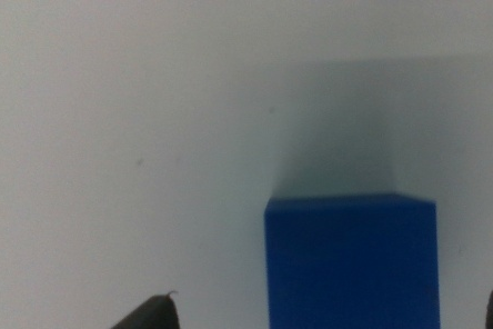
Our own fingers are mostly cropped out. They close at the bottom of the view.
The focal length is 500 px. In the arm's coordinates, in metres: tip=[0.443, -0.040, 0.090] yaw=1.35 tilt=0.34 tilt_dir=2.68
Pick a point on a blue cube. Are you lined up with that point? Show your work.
Blue cube: pixel (353, 276)
Spot straight below the gripper: (325, 294)
Error right in the image ≈ 0.009 m
Error up in the image ≈ 0.005 m
Image right, in the arm's axes = (cos(yaw), sin(yaw)) = (cos(1.35), sin(1.35)) = (0.219, 0.976)
Image up, in the arm's axes = (-sin(yaw), cos(yaw)) = (-0.976, 0.219)
Move = error right × image right + error up × image up = 0.009 × (0.219, 0.976) + 0.005 × (-0.976, 0.219) = (-0.003, 0.010) m
Goal = tip + move = (0.443, -0.040) + (-0.003, 0.010) = (0.440, -0.030) m
Length of the move = √((-0.003)² + 0.010²) = 0.010 m
Lined up (within 0.02 m)? 0.010 < 0.02, so yes
